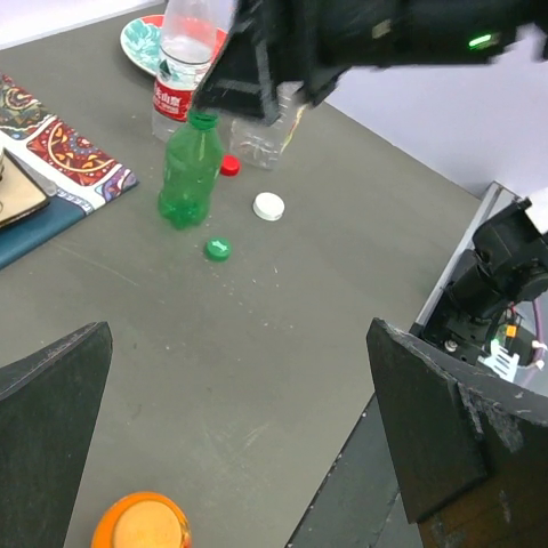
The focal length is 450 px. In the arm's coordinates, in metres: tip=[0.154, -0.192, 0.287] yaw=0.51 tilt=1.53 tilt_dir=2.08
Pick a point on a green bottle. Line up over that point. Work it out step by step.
Green bottle: at (194, 153)
Going straight down, the gripper lands at: (162, 501)
Gap right in the picture: about -0.011 m, ignoring height (the point only appears right of the landing spot because of the viewpoint)
Gap up in the picture: about 0.297 m
Picture right, in the arm's axes = (cos(yaw), sin(yaw)) = (cos(0.51), sin(0.51)) = (0.873, 0.488)
Picture up, in the arm's axes = (-sin(yaw), cos(yaw)) = (-0.488, 0.873)
Move = gap right * picture right + gap up * picture up = -0.011 * (0.873, 0.488) + 0.297 * (-0.488, 0.873) = (-0.155, 0.254) m
New position = tip + move = (0.154, -0.192) + (-0.155, 0.254) = (-0.001, 0.062) m
Length of the move = sqrt((-0.155)^2 + 0.254^2) = 0.298 m
Lined up before the move (within 0.02 m)? 0.298 >= 0.02, so no
